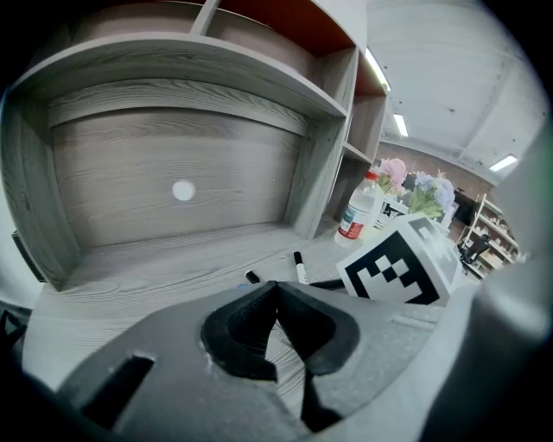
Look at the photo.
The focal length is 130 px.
Distance to point 187,188 exceeds distance to point 168,272 by how much? A rough figure will do. 6 centimetres
Point 217,149 is how far from the camera? A rough figure will do. 25 centimetres
Tell me the distance from the viewpoint to point 318,198. A rough figure will do. 33 centimetres
